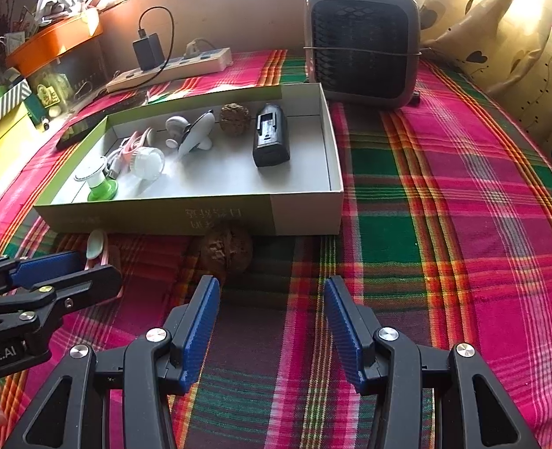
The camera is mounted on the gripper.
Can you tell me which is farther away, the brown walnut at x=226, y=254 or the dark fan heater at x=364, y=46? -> dark fan heater
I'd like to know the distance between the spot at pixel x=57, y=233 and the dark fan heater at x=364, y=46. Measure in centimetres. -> 33.5
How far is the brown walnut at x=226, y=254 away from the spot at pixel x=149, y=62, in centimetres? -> 46.2
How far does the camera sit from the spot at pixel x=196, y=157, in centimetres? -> 22.5
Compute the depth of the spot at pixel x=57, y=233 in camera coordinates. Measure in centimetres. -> 18.8
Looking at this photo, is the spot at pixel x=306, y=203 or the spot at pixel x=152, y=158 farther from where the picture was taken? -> spot at pixel x=152, y=158
